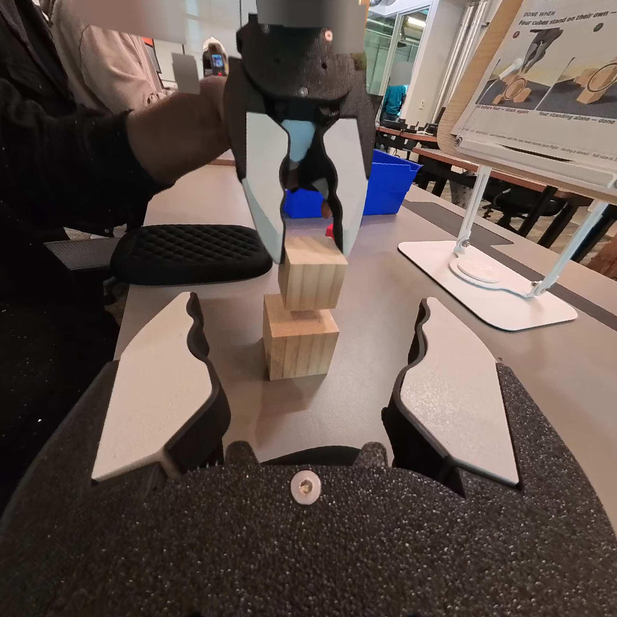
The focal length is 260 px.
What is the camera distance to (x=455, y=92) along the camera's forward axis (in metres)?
0.373

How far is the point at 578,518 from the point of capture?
0.160 feet

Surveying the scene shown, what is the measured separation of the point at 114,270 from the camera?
0.280m

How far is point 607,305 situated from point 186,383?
0.573 meters

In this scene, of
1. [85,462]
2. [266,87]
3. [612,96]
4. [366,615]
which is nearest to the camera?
[366,615]

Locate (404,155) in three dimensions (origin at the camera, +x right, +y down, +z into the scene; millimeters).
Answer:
(1184, -1900, 3205)

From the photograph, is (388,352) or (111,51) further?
(111,51)

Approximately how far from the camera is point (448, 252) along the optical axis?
17.79 inches

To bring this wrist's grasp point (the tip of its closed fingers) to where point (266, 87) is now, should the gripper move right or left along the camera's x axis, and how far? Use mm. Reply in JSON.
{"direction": "left", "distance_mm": 25}

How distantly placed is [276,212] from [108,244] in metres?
0.382

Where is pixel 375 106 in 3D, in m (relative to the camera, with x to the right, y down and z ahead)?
(0.987, -2.962, 3.796)

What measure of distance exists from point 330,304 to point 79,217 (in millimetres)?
351

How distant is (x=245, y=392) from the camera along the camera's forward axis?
199 millimetres

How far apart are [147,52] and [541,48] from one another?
1.146 meters

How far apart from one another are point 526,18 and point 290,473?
516 millimetres

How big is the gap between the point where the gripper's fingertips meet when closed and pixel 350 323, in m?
0.145

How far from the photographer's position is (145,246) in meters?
0.308

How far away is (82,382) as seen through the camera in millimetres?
228

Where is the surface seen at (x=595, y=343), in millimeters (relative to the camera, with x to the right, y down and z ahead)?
(343, 42, 309)

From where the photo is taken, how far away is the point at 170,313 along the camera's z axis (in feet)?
0.341

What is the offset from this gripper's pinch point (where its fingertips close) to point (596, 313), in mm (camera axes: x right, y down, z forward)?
(406, 17, 221)

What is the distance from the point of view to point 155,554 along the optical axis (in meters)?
0.041

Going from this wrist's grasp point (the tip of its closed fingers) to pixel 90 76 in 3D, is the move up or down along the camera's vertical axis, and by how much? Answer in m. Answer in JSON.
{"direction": "up", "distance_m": 0.645}

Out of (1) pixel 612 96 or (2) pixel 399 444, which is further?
(1) pixel 612 96

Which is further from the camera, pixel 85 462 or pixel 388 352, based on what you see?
pixel 388 352

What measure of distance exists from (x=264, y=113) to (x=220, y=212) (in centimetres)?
33.8

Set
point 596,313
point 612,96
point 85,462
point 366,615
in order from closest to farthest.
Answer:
point 366,615, point 85,462, point 612,96, point 596,313
